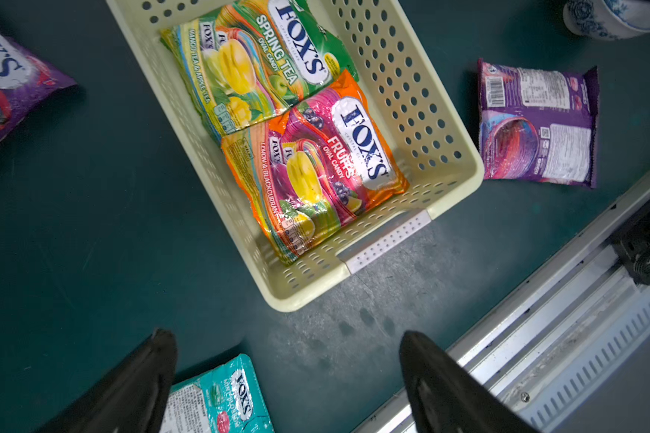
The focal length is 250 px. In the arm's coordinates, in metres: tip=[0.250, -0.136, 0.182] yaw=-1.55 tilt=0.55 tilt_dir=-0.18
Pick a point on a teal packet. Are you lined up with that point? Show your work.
Teal packet: at (216, 404)
Where the gripper would land: (272, 282)
Offset right in the image ≈ -0.049 m
Offset up in the image ≈ -0.113 m
Image right, in the arm's axes = (cos(yaw), sin(yaw)) = (cos(-1.55), sin(-1.55)) = (0.021, -1.000)
Image up, in the arm's axes = (-sin(yaw), cos(yaw)) = (1.000, 0.021)
Move = offset right × image right + offset up × image up = -0.049 × (0.021, -1.000) + (-0.113) × (1.000, 0.021) = (-0.114, 0.047) m
New position = tip + move = (0.250, -0.136) + (-0.114, 0.047) = (0.136, -0.089) m
Distance to move = √((-0.114)² + 0.047²) = 0.123 m
Lined up (within 0.02 m)? 0.123 ≥ 0.02, so no
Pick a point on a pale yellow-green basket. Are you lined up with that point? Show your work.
Pale yellow-green basket: at (413, 111)
Where the gripper would land: (272, 282)
Offset right in the image ≈ 0.138 m
Offset up in the image ≈ 0.144 m
Image right, in the arm's axes = (cos(yaw), sin(yaw)) = (cos(-1.55), sin(-1.55)) = (0.021, -1.000)
Image up, in the arm's axes = (-sin(yaw), cos(yaw)) = (1.000, 0.021)
Move = offset right × image right + offset up × image up = 0.138 × (0.021, -1.000) + 0.144 × (1.000, 0.021) = (0.147, -0.135) m
New position = tip + move = (0.250, -0.136) + (0.147, -0.135) = (0.397, -0.271) m
Distance to move = √(0.147² + (-0.135)²) = 0.200 m
Lined up (within 0.02 m)? 0.200 ≥ 0.02, so no
